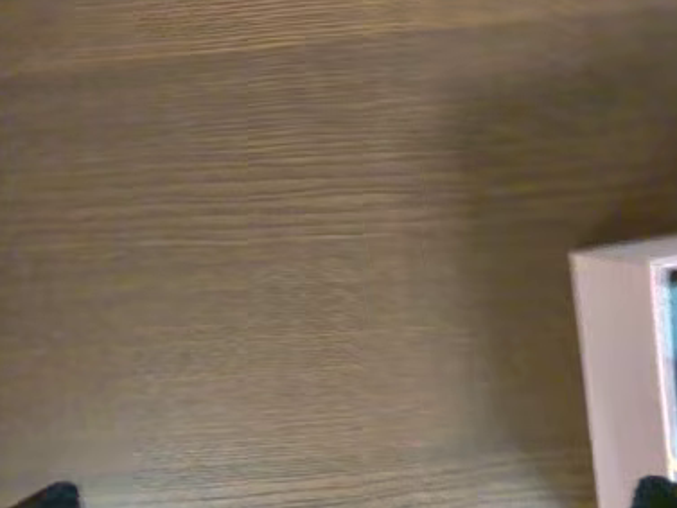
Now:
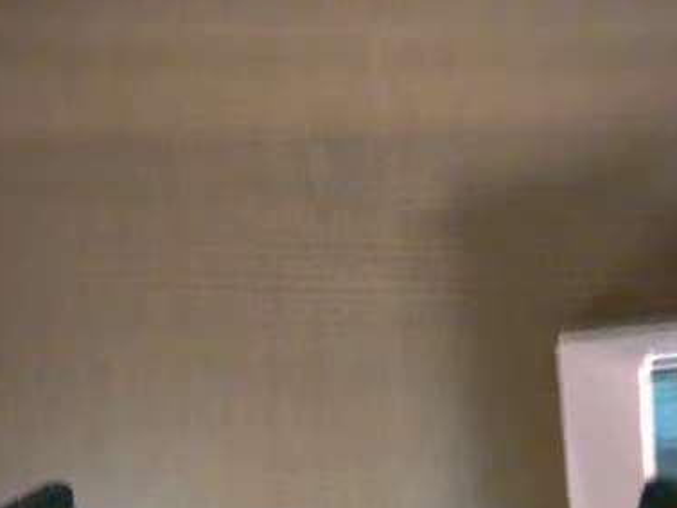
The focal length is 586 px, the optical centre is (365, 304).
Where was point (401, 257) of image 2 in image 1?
[400, 177]
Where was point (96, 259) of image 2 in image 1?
[84, 200]
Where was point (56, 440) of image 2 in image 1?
[62, 387]
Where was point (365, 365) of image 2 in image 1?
[369, 294]
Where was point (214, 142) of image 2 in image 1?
[195, 66]
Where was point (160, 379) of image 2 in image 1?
[160, 320]
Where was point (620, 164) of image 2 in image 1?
[637, 58]
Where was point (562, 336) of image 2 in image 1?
[578, 252]
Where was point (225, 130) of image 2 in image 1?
[205, 52]
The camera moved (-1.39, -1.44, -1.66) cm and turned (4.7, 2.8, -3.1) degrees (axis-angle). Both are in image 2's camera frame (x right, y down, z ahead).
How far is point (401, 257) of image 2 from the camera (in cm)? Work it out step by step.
In image 1: (400, 177)
Lens distortion: small
Without the rotation = (400, 177) rotated by (-4.7, -2.8, 3.1) degrees = (376, 228)
Parallax in y = 228 - 257 = -29 px
Pixels from centre = 228 - 304 = -76 px
Depth = (focal length * move down - pixels from centre * move ahead) / parallax = (586 * (-1.44) - (-76) * (-1.66)) / (-29) = (-843.84 - 126.16) / (-29) = -970 / (-29) = 33.4 cm
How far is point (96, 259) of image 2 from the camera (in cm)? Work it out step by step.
In image 1: (84, 200)
Lens distortion: small
Without the rotation = (84, 200) rotated by (-4.7, -2.8, 3.1) degrees = (57, 231)
Parallax in x = 57 - 96 = -39 px
Pixels from centre = 57 - 365 = -308 px
Depth = (focal length * move right - pixels from centre * move ahead) / parallax = (586 * (-1.39) - (-308) * (-1.66)) / (-39) = (-814.54 - 511.28) / (-39) = -1325.82 / (-39) = 34.0 cm
